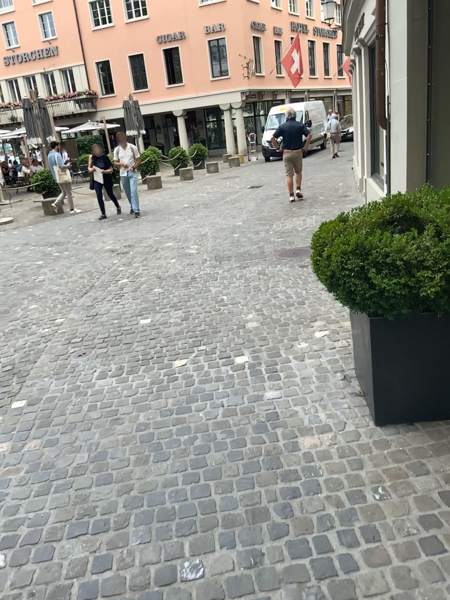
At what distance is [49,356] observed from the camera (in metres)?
4.17

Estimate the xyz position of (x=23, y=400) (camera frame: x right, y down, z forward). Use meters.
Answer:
(-1.39, 0.74, 3.46)

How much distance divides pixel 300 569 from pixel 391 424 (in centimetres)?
99

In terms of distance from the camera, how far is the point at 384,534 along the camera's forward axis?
75.6 inches

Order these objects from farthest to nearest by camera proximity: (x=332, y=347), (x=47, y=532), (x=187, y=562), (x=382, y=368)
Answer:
(x=332, y=347), (x=382, y=368), (x=47, y=532), (x=187, y=562)

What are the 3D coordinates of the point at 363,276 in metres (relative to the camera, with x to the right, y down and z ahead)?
(0.66, -0.08, 2.35)

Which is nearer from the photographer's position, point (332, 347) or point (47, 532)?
point (47, 532)

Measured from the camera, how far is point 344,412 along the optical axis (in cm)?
278

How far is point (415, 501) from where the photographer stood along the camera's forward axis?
206 cm

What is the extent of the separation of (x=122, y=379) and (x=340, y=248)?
193cm

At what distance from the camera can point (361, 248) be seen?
92.5 inches

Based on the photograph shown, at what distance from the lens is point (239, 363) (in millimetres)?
3574

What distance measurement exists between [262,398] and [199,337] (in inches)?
46.6

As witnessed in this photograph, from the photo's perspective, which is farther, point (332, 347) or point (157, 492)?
point (332, 347)

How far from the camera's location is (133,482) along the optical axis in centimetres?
243

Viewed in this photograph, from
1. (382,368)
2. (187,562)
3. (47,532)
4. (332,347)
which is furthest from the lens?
(332,347)

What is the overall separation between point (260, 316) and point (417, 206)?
6.96 ft

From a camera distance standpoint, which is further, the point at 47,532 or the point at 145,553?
the point at 47,532

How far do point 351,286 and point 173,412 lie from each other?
4.43ft

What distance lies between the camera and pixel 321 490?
2209 mm

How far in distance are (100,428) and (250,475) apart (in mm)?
1030

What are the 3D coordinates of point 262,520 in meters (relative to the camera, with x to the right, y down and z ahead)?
(0.16, 0.95, 2.08)

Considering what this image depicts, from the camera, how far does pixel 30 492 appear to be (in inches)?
97.0
